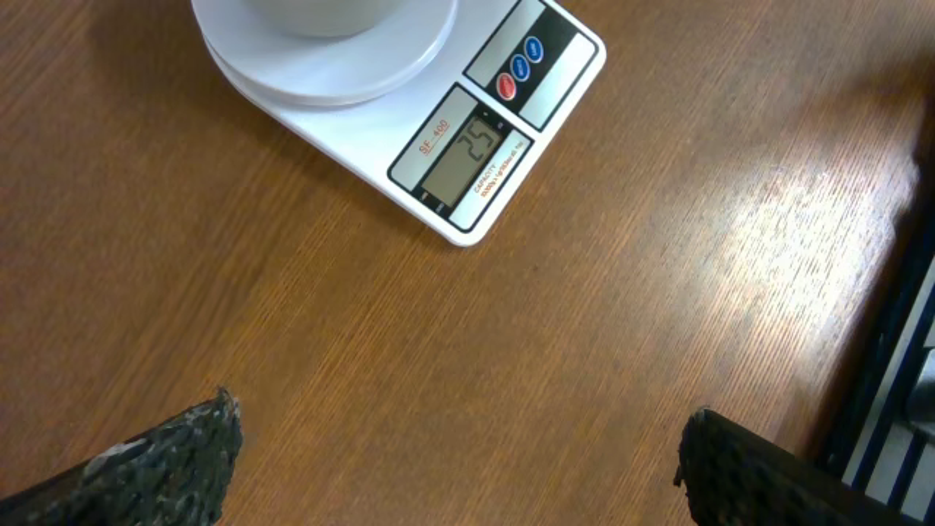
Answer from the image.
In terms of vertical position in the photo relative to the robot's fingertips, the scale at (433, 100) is further up.
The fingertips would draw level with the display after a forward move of 196 millimeters.
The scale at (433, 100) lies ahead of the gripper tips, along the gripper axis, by 206 millimeters.
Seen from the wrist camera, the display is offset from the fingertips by 4 millimeters right.
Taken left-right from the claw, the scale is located 19 millimeters left.
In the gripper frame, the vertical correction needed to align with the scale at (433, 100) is 38 millimeters up.
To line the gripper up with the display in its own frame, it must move 15 millimeters up.
